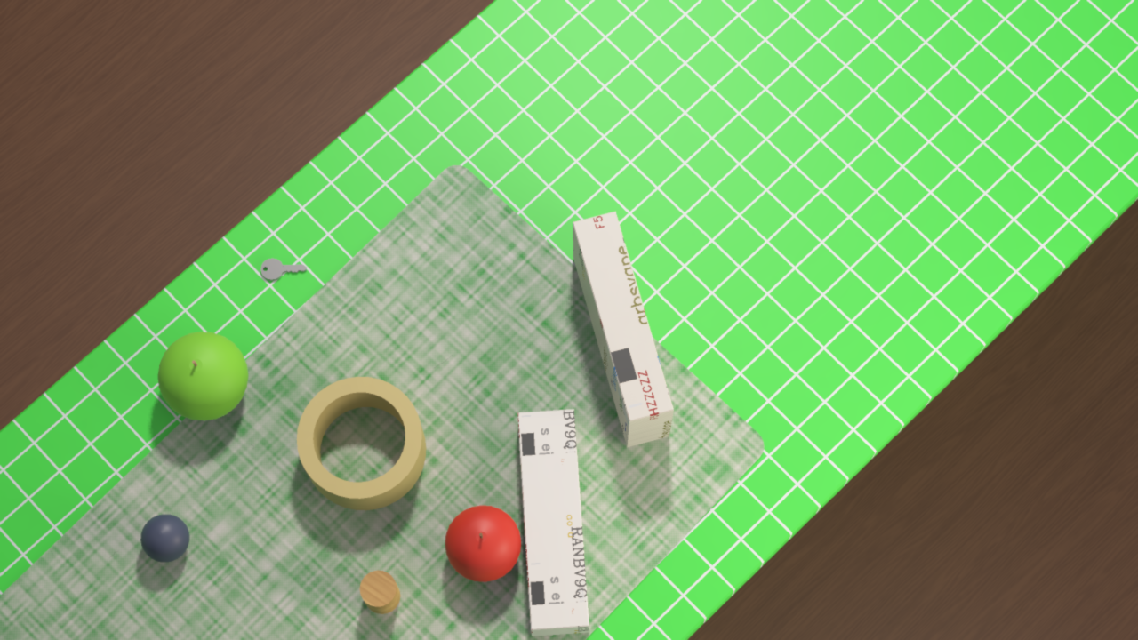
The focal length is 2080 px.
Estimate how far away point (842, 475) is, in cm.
174.4
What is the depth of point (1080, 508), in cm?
243.4
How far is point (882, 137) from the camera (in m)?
1.832
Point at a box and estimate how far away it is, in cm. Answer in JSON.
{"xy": [553, 523], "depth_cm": 169.6}
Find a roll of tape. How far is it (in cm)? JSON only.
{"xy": [344, 402], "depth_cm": 173.4}
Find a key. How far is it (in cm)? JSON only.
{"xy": [278, 268], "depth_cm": 179.7}
